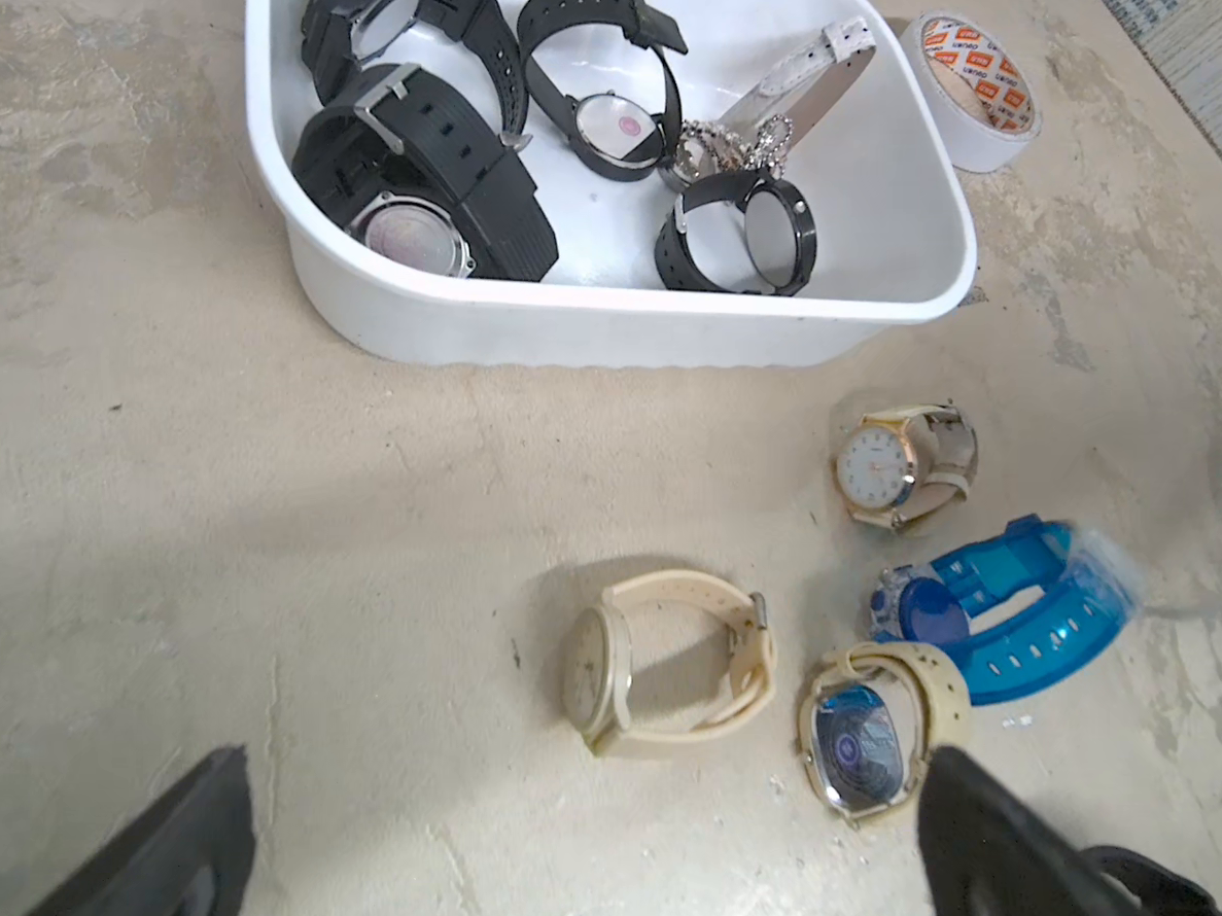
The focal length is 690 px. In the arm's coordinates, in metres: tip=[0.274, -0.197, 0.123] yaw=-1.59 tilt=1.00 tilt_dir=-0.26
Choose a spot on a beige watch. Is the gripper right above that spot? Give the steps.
Beige watch: pixel (907, 461)
Where the gripper would land: (451, 776)
Error right in the picture ≈ 0.146 m
Error up in the picture ≈ 0.091 m
Picture right, in the arm's axes = (cos(yaw), sin(yaw)) = (cos(-1.59), sin(-1.59)) = (-0.019, -1.000)
Picture up, in the arm's axes = (-sin(yaw), cos(yaw)) = (1.000, -0.019)
Move = error right * picture right + error up * picture up = 0.146 * (-0.019, -1.000) + 0.091 * (1.000, -0.019) = (0.088, -0.148) m
Goal = tip + move = (0.274, -0.197) + (0.088, -0.148) = (0.362, -0.345) m
Distance to move = sqrt(0.088^2 + (-0.148)^2) = 0.172 m
Lined up (within 0.02 m)? 0.172 >= 0.02, so no
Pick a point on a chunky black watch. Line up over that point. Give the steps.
Chunky black watch: pixel (358, 165)
Where the gripper would land: (451, 776)
Error right in the picture ≈ -0.048 m
Error up in the picture ≈ 0.142 m
Picture right, in the arm's axes = (cos(yaw), sin(yaw)) = (cos(-1.59), sin(-1.59)) = (-0.019, -1.000)
Picture up, in the arm's axes = (-sin(yaw), cos(yaw)) = (1.000, -0.019)
Move = error right * picture right + error up * picture up = -0.048 * (-0.019, -1.000) + 0.142 * (1.000, -0.019) = (0.143, 0.045) m
Goal = tip + move = (0.274, -0.197) + (0.143, 0.045) = (0.417, -0.152) m
Distance to move = sqrt(0.143^2 + 0.045^2) = 0.150 m
Lined up before the move (within 0.02 m)? 0.150 >= 0.02, so no
